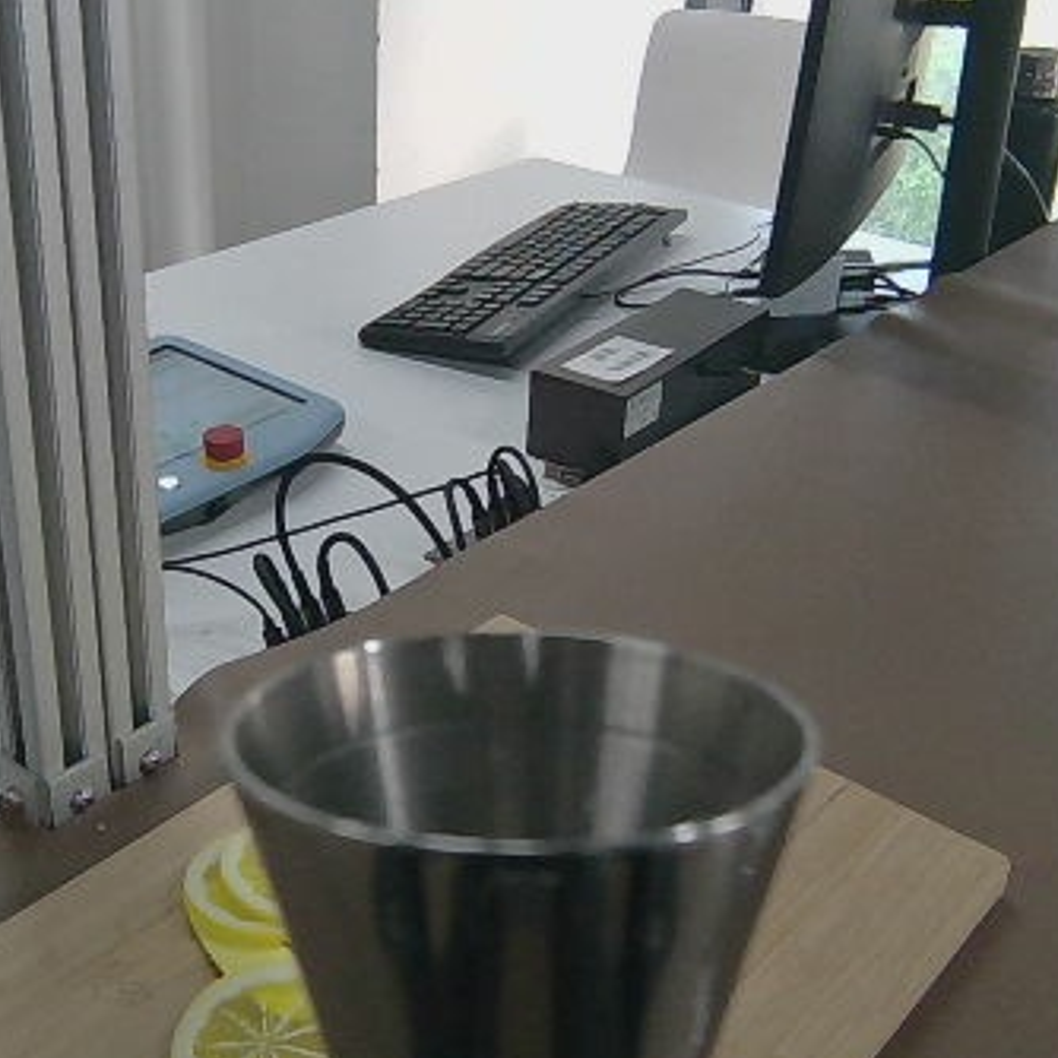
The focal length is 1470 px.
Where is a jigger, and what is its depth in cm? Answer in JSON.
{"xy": [432, 780], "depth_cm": 24.5}
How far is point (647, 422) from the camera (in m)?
1.067
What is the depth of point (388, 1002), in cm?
19.8
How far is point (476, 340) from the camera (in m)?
1.229
